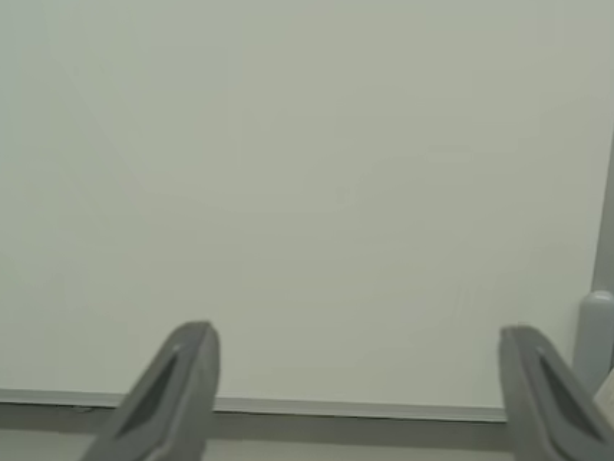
### What distance separates the surface at [62, 42] from the surface at [105, 241]? (in cm) Round it.
22 cm.

### Please report the distance between the lens and the surface at [105, 241]. (in cm) Round it.
81 cm.

### How far from the camera would you say the surface at [389, 375] is? (in cm) Round it.
82 cm.

### Find the depth of the surface at [520, 207]. (in cm) Round it.
72 cm.

### Is distance camera to the surface at [62, 42] smaller than 43 cm? Reply YES or NO.
NO.

### Based on this photo, what's the distance between the surface at [520, 207] and the surface at [438, 260]? (in cm) Round it.
10 cm.

